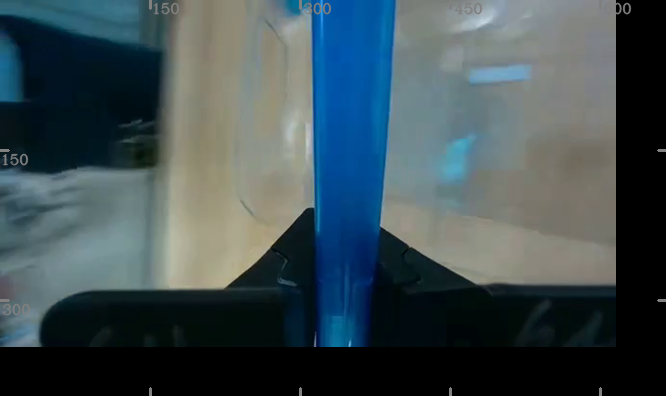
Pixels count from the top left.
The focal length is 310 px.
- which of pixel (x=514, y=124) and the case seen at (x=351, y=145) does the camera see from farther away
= pixel (x=514, y=124)
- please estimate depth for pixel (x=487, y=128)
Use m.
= 0.204
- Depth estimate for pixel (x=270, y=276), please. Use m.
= 0.063
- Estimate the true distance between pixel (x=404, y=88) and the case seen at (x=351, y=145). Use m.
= 0.194
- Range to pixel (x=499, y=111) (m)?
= 0.200
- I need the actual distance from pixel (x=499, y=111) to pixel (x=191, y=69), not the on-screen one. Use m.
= 0.322
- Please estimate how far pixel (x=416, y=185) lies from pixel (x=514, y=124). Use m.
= 0.072
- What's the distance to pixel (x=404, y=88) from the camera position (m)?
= 0.233
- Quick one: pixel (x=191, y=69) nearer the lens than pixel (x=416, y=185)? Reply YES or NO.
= NO
